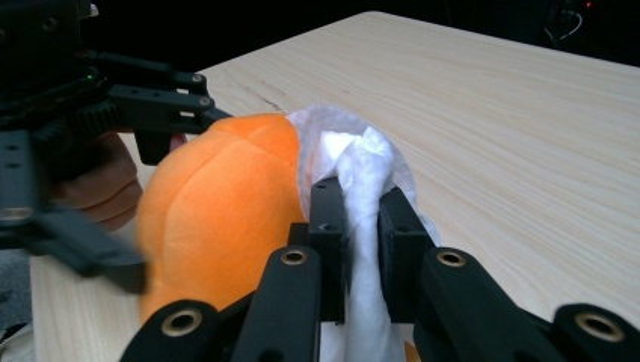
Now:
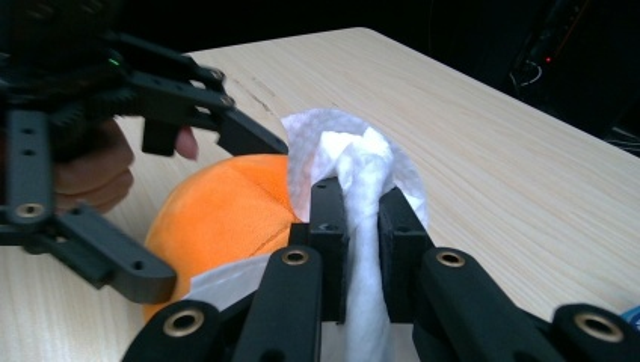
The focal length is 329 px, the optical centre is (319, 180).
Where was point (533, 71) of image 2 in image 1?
[572, 21]
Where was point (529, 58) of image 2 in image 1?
[564, 7]
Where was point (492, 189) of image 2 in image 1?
[529, 148]
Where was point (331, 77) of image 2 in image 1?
[340, 66]
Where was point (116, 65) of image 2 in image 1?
[91, 79]
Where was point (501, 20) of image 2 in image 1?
out of view
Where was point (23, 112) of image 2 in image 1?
[6, 132]
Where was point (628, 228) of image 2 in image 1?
out of view
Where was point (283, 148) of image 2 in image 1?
moved
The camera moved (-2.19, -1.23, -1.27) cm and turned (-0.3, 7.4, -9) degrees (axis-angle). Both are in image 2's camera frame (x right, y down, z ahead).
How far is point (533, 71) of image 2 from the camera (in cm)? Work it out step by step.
Same point in image 1: (572, 21)
Lens distortion: small
Corrected for the turn = (572, 21) rotated by (0.3, -7.4, 9) degrees = (530, 68)
Parallax in x = 530 - 533 = -3 px, too small to triangulate
Depth by eye ≈ 153.5 cm
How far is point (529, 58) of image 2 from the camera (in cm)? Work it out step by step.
Same point in image 1: (564, 7)
Lens distortion: small
Corrected for the turn = (564, 7) rotated by (0.3, -7.4, 9) degrees = (525, 54)
Parallax in x = 525 - 529 = -4 px, too small to triangulate
Depth by eye ≈ 152.6 cm
